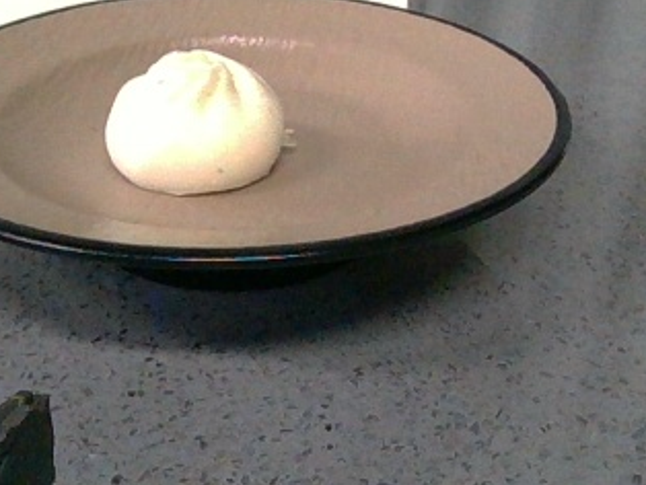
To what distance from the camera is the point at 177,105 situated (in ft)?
0.797

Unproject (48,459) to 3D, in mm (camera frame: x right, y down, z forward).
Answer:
(-34, 27, 102)

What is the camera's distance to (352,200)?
0.848ft

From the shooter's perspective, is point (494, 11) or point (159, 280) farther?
point (494, 11)

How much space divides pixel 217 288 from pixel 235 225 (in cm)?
2.7

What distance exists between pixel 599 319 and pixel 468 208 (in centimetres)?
7.2

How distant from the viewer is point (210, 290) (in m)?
0.255

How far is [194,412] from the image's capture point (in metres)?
0.208

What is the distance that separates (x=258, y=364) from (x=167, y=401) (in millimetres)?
27

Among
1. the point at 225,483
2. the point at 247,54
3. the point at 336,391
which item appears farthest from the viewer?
the point at 247,54

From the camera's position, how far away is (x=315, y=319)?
0.801 ft

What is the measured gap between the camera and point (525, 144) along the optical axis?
0.247 m

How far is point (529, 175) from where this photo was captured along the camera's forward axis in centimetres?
22.3

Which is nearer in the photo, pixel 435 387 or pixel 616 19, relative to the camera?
pixel 435 387

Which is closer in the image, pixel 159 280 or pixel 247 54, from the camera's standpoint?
pixel 159 280

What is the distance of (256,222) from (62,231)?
62 millimetres

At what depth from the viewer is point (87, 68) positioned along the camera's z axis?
31.7cm

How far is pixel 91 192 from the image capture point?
10.00 inches

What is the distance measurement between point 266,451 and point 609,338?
11.0 cm

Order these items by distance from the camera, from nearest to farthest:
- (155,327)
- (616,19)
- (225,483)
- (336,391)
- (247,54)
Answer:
1. (225,483)
2. (336,391)
3. (155,327)
4. (247,54)
5. (616,19)

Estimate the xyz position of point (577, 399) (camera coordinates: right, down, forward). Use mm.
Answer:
(67, 42, 218)

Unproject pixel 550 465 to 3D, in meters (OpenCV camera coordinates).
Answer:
(0.054, 0.054, 0.198)

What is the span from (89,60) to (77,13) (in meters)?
0.025
